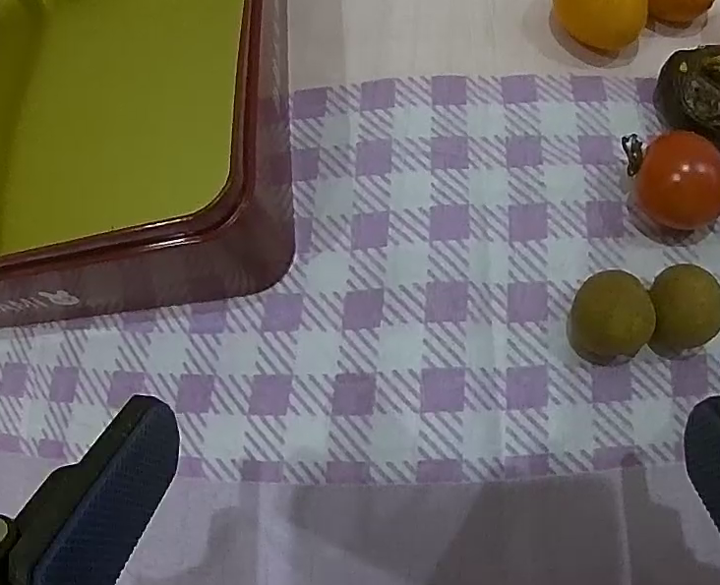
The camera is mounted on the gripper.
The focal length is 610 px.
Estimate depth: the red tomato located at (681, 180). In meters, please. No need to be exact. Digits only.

0.16

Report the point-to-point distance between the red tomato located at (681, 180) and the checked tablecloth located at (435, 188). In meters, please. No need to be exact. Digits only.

0.08

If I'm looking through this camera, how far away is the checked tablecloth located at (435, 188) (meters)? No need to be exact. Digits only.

0.19

